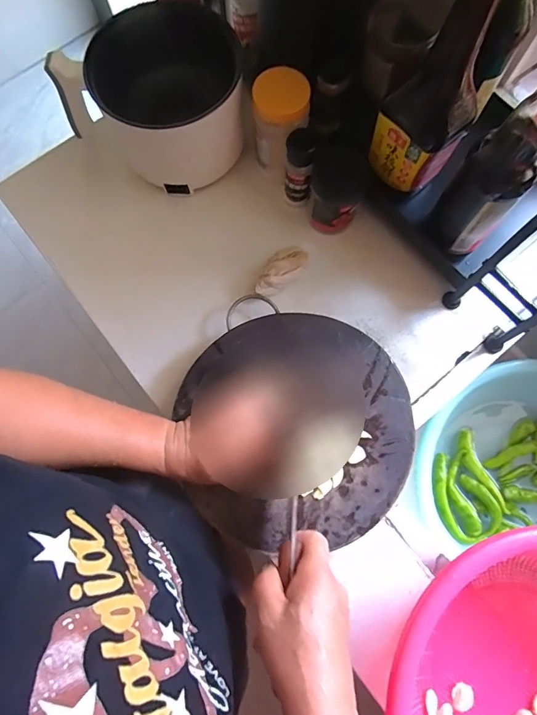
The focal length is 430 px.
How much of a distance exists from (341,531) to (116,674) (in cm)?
27.5

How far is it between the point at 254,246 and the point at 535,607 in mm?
526

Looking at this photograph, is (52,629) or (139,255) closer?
(52,629)

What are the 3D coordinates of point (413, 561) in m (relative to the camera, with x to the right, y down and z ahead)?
(0.160, 0.225, 0.470)

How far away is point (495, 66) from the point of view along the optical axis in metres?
0.461

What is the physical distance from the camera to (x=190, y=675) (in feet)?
0.807

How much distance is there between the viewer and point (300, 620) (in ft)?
0.954

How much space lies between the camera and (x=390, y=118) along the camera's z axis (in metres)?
0.464

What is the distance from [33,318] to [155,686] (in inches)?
56.55

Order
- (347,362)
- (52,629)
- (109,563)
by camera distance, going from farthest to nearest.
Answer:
1. (347,362)
2. (109,563)
3. (52,629)

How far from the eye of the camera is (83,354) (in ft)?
4.666

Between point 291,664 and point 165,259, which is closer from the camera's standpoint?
point 291,664

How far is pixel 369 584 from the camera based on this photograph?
0.469m

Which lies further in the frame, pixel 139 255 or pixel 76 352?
pixel 76 352

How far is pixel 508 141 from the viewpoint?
38.1 centimetres

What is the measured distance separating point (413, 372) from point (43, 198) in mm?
552

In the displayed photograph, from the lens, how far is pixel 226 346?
48.6 centimetres

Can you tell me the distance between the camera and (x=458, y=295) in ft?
1.675

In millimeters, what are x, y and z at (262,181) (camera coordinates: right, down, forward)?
(-9, -237, 574)

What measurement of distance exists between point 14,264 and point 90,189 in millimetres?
1102

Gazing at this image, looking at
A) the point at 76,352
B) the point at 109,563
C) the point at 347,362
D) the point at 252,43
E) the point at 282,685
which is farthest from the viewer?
the point at 76,352

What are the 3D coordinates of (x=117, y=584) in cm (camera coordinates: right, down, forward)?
(-8.3, 12.6, 23.5)

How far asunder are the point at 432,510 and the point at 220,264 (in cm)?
43.7
